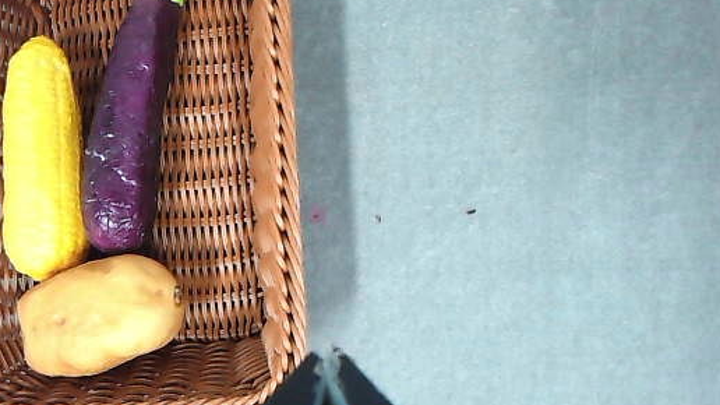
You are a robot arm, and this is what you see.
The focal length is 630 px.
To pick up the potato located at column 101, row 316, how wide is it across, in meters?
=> ~0.056 meters
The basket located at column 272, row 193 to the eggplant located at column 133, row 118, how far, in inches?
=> ~3.5 inches
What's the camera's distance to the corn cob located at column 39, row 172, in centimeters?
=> ~32.6 centimeters
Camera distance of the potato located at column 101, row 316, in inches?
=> ~12.4 inches
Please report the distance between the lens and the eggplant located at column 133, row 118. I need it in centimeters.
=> ~32.8 centimeters
